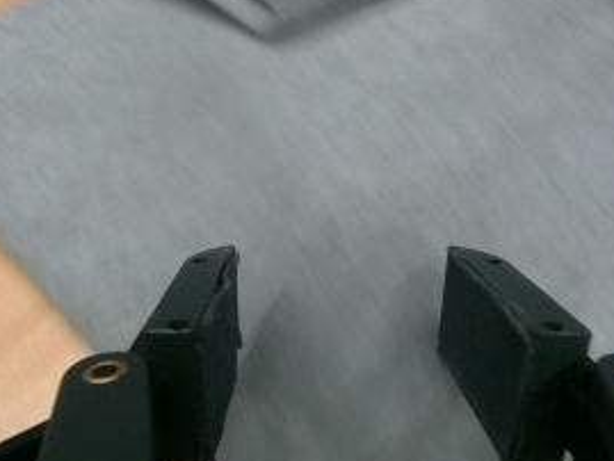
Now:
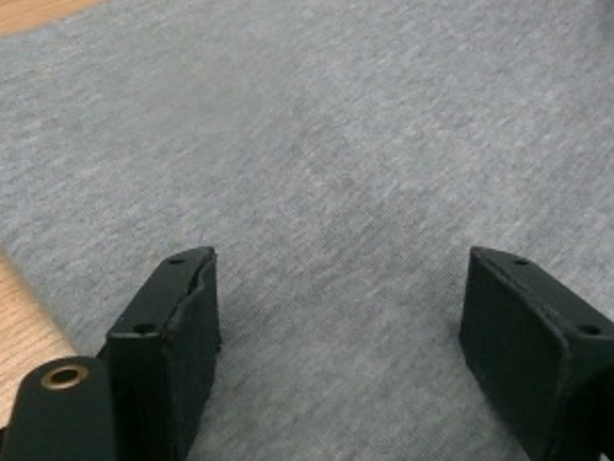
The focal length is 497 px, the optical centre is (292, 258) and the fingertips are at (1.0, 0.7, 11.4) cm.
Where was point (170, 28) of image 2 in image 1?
[104, 23]
